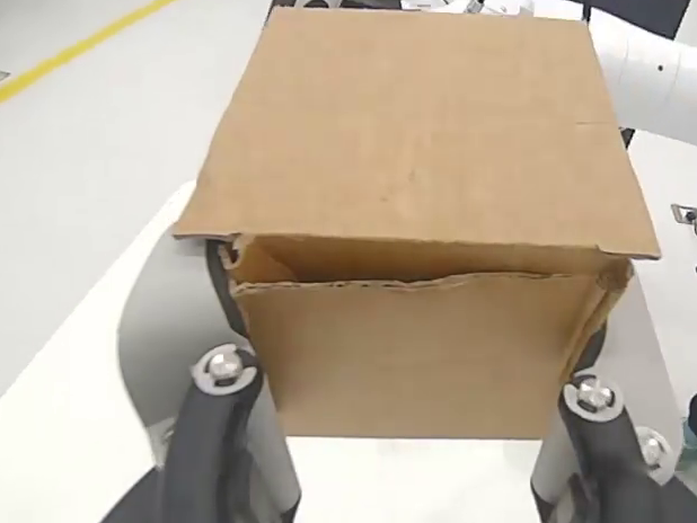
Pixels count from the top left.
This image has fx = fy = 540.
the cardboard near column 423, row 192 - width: 8.4cm.
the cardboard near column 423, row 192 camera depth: 9.9cm.
